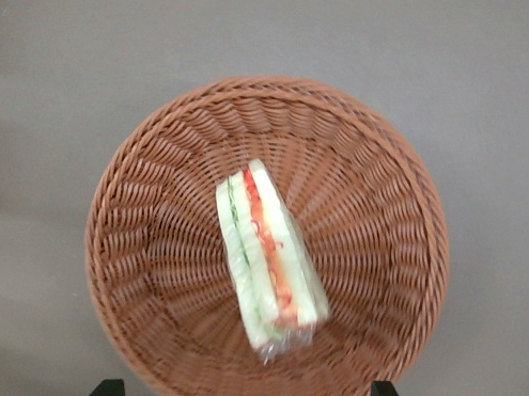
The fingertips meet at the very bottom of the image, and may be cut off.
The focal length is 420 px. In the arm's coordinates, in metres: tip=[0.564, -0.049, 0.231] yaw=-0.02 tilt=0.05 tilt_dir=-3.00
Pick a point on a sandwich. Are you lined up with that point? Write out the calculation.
Sandwich: pixel (266, 260)
Going straight down, the gripper lands at: (269, 307)
Offset right in the image: about -0.003 m
Offset up in the image: about 0.026 m
Image right, in the arm's axes = (cos(yaw), sin(yaw)) = (cos(-0.02), sin(-0.02)) = (1.000, -0.020)
Image up, in the arm's axes = (-sin(yaw), cos(yaw)) = (0.020, 1.000)
Move = offset right * image right + offset up * image up = -0.003 * (1.000, -0.020) + 0.026 * (0.020, 1.000) = (-0.002, 0.026) m
Goal = tip + move = (0.564, -0.049) + (-0.002, 0.026) = (0.562, -0.023) m
Length of the move = sqrt((-0.002)^2 + 0.026^2) = 0.026 m
Lined up (within 0.02 m)? 0.026 >= 0.02, so no
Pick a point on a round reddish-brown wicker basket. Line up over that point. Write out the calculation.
Round reddish-brown wicker basket: pixel (141, 302)
Going straight down, the gripper lands at: (269, 307)
Offset right in the image: about -0.122 m
Offset up in the image: about -0.026 m
Image right, in the arm's axes = (cos(yaw), sin(yaw)) = (cos(-0.02), sin(-0.02)) = (1.000, -0.020)
Image up, in the arm's axes = (-sin(yaw), cos(yaw)) = (0.020, 1.000)
Move = offset right * image right + offset up * image up = -0.122 * (1.000, -0.020) + (-0.026) * (0.020, 1.000) = (-0.123, -0.024) m
Goal = tip + move = (0.564, -0.049) + (-0.123, -0.024) = (0.441, -0.073) m
Length of the move = sqrt((-0.123)^2 + (-0.024)^2) = 0.125 m
Already lined up (within 0.02 m)? 0.125 >= 0.02, so no
